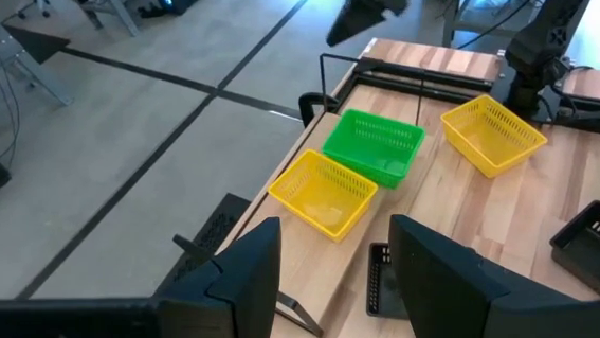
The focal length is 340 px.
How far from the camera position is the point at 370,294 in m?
0.508

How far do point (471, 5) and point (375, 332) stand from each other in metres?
1.949

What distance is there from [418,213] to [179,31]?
312.3cm

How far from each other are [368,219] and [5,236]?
7.538 ft

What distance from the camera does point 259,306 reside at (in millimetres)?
77

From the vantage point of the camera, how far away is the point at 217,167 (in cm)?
197.4

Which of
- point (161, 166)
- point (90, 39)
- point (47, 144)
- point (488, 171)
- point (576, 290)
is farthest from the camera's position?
point (90, 39)

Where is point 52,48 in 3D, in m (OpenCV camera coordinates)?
(-2.428, -1.182, 3.354)

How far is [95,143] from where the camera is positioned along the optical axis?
2.323 metres

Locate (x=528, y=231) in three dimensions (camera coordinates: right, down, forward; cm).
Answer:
(37.8, 10.3, 55.8)

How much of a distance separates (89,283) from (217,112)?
4.002 feet

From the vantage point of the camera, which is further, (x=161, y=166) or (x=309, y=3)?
(x=309, y=3)

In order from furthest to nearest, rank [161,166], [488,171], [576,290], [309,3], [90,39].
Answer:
[90,39]
[309,3]
[161,166]
[488,171]
[576,290]

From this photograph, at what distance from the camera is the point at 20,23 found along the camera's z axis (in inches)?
154.20

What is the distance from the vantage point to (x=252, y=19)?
3011 mm

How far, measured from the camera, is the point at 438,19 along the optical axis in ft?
8.344

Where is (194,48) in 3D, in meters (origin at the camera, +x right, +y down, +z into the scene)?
(-0.888, -1.012, 2.881)

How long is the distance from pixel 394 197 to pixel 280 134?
1.458 m

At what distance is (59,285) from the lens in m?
1.687

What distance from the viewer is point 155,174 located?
2.037 metres

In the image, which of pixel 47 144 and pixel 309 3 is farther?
pixel 309 3

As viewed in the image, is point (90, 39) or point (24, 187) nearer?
point (24, 187)

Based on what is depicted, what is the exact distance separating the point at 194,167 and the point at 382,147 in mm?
1546
